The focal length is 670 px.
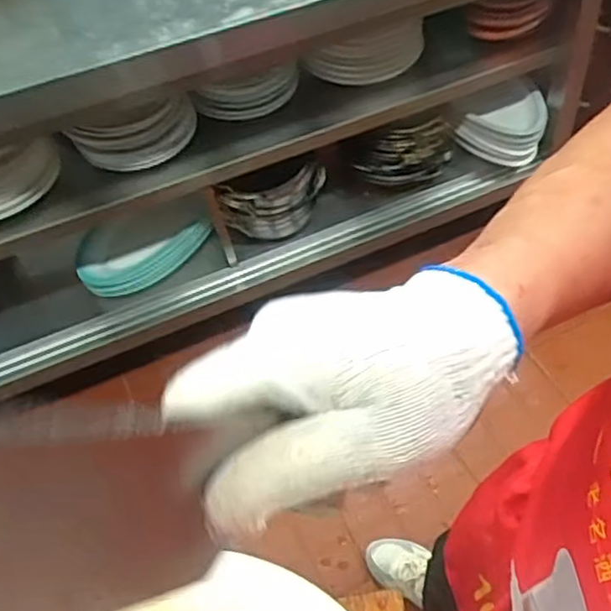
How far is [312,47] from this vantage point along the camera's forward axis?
1245 millimetres

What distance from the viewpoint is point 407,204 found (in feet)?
5.49

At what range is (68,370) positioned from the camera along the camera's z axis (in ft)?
5.35

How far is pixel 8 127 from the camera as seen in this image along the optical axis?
3.955 feet

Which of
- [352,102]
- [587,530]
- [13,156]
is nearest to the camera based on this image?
[587,530]

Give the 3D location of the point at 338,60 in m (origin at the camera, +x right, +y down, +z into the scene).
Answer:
(0.074, -0.475, 1.387)

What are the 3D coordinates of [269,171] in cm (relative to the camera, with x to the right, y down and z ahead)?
(-6.6, -27.5, 147.6)

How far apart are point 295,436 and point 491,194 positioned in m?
1.58

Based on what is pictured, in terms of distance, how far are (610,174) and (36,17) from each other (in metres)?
1.20

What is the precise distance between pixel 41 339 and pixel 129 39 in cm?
73.0

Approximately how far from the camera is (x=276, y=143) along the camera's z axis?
145.2 centimetres

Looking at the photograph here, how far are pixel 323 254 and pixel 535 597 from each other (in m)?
1.31

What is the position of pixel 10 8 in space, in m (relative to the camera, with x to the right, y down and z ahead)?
(-0.492, -0.498, 1.297)

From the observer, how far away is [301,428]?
0.769 ft

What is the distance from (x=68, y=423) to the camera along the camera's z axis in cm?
167.7

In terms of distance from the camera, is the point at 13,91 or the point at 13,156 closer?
the point at 13,91

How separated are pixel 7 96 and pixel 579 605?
112.4cm

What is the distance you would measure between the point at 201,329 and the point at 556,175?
137.2 centimetres

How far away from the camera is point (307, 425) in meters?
0.23

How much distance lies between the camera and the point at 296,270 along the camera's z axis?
163.8cm

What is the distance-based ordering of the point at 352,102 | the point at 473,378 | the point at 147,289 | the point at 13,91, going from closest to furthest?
1. the point at 473,378
2. the point at 13,91
3. the point at 352,102
4. the point at 147,289

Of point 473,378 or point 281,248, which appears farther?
point 281,248

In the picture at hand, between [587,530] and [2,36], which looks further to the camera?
[2,36]
